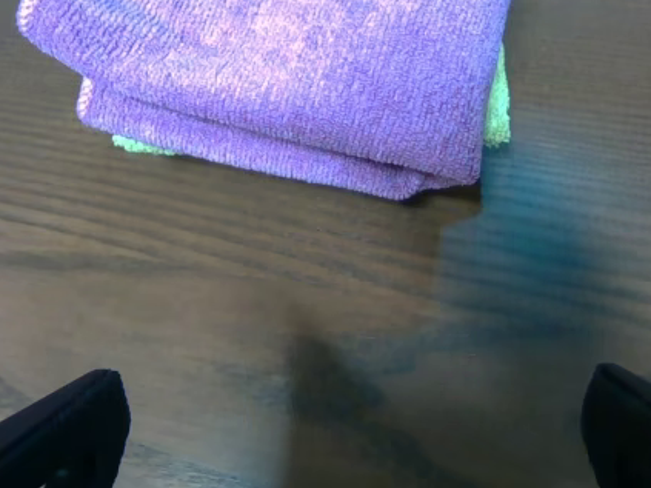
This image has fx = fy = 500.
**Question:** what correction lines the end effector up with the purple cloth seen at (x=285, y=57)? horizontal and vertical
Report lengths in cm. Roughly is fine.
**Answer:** Left by 2cm / up by 5cm

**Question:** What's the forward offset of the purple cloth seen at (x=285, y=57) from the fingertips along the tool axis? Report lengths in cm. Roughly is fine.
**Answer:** 8cm

